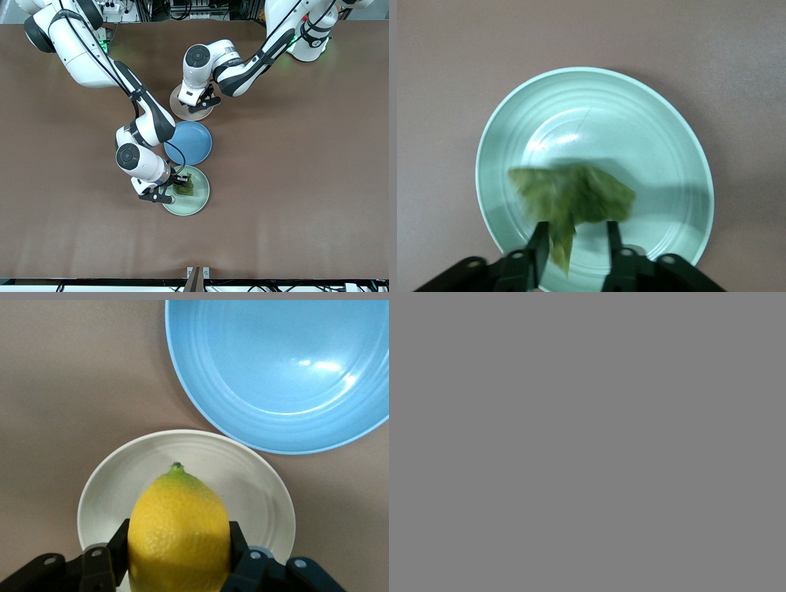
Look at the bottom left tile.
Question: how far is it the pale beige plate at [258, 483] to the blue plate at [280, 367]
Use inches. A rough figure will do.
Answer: My estimate is 4 in.

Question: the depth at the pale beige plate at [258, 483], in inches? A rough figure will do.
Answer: Depth: 8 in.

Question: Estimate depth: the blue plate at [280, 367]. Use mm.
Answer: It's 190 mm away.

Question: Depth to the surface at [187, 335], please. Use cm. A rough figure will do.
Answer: 17 cm from the camera.

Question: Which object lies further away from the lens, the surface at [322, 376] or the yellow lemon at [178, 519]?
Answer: Looks like the surface at [322, 376].

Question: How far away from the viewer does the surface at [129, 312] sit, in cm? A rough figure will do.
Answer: About 18 cm from the camera.

